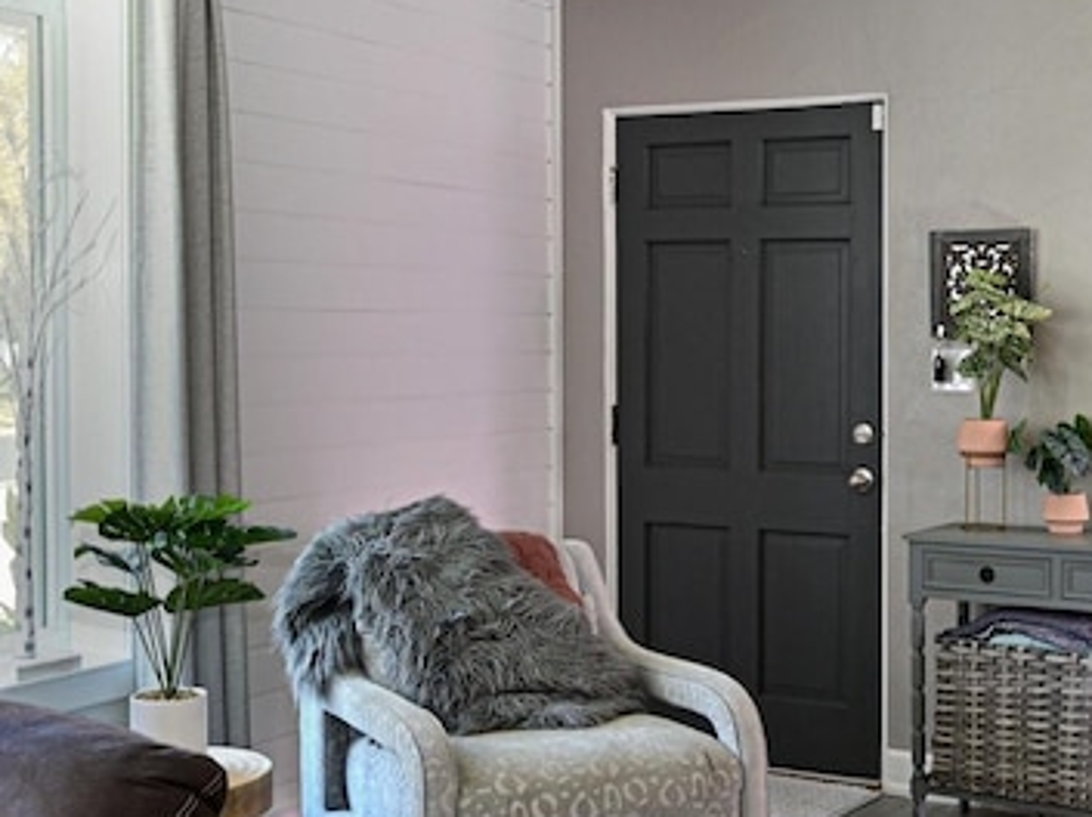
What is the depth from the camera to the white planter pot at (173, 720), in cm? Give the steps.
Edges: (128, 720), (208, 720)
Physical size across the line of sight ≈ 15.7 cm
Size in pixels = 208 − 128 = 80 px
Focal length ≈ 1750 px
Distance from the camera = focal length × physical size / size in pixels = 1750 × 15.7 / 80 = 343.4 cm
